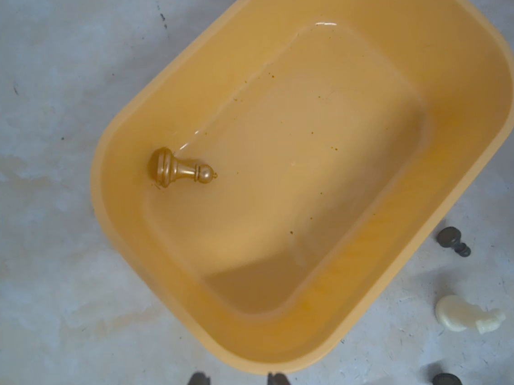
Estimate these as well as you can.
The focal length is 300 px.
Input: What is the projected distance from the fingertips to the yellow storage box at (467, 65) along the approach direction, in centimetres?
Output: The along-axis distance from the fingertips to the yellow storage box at (467, 65) works out to 15.3 cm.
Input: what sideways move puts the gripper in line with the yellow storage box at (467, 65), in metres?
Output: For the fingers to line up with the yellow storage box at (467, 65), the hand should shift 0.157 m right.
